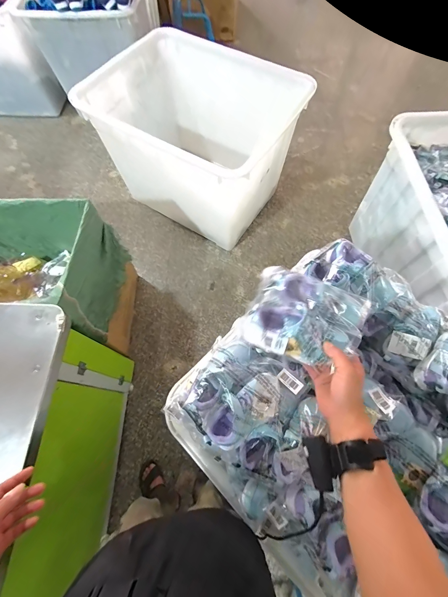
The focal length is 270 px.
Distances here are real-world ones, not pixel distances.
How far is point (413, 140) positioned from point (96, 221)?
1402 mm

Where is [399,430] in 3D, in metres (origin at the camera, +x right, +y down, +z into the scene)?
(0.365, 0.275, 0.553)

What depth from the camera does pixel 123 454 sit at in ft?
4.01

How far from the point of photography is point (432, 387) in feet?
1.83

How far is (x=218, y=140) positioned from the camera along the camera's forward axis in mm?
1890

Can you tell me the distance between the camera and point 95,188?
6.155 feet

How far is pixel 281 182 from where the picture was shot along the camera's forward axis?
5.987 ft

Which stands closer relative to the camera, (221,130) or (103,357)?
(103,357)

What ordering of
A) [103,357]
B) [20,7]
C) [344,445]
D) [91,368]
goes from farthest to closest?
1. [20,7]
2. [103,357]
3. [91,368]
4. [344,445]

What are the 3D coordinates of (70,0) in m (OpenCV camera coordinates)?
(-0.848, -1.643, 1.463)

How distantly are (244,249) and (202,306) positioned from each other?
1.465ft

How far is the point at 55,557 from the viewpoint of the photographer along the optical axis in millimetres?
824

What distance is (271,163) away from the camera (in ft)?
4.43

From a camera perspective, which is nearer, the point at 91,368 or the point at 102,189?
the point at 91,368

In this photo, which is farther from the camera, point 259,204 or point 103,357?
point 259,204

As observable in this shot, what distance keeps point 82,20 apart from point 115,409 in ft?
6.99

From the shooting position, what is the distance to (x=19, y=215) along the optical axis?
1.08 meters

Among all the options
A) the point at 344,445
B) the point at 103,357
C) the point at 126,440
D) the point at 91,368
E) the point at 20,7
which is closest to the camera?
the point at 344,445

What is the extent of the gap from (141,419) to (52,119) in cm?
233.6

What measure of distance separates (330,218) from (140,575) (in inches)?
73.14

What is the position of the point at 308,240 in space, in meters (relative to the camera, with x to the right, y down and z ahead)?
(0.548, -0.377, 1.730)

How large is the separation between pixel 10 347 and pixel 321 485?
31.70 inches

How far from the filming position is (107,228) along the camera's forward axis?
3.756 ft
